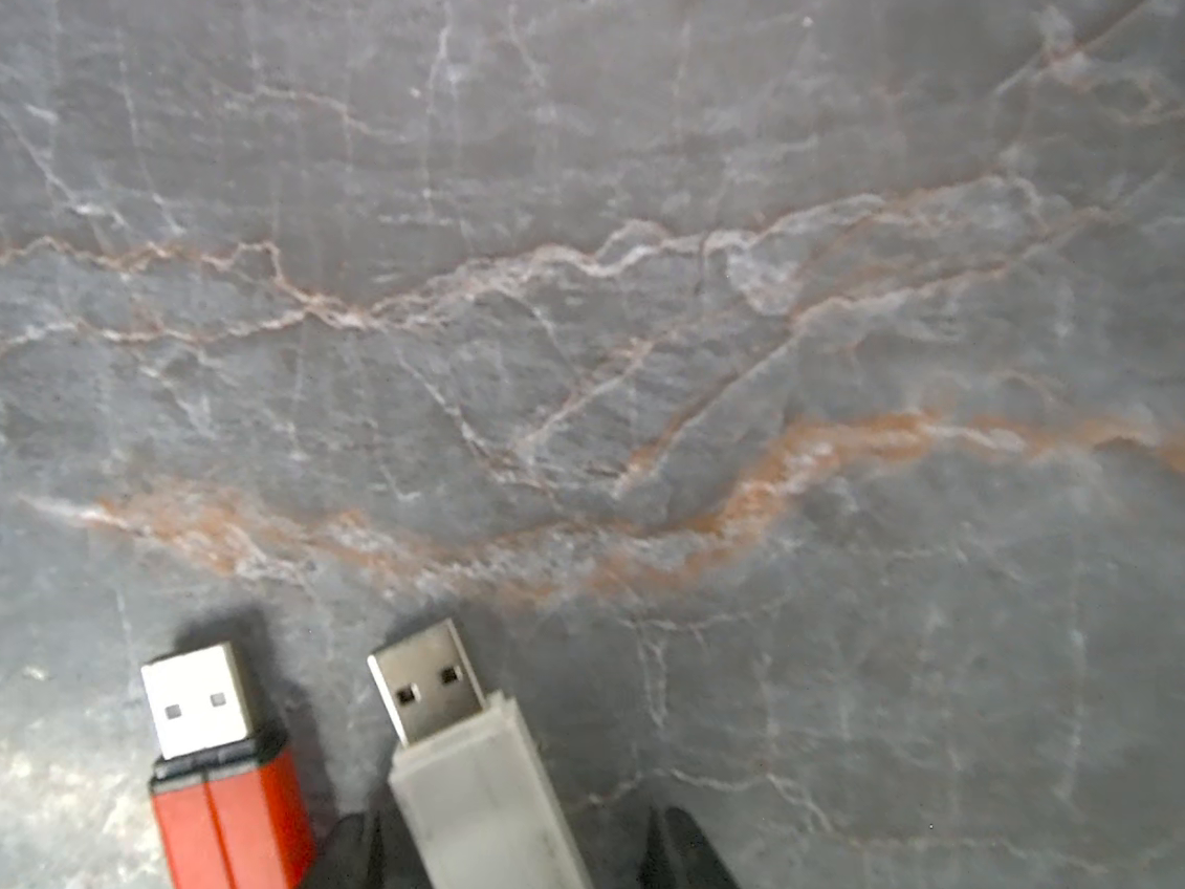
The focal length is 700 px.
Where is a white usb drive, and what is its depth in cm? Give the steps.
Position in the image: (468, 777)
Endpoints: (426, 870), (561, 813)
Apparent size = √((561 - 426)² + (870 - 813)²) = 147 px
Physical size ≈ 1.9 cm
Distance = focal length · physical size / apparent size = 700 · 1.9 / 147 = 9.0 cm
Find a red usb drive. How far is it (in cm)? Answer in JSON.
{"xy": [224, 777], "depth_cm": 8.9}
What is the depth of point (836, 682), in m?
0.096
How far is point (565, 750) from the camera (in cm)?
9.7
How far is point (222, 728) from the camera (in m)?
0.091
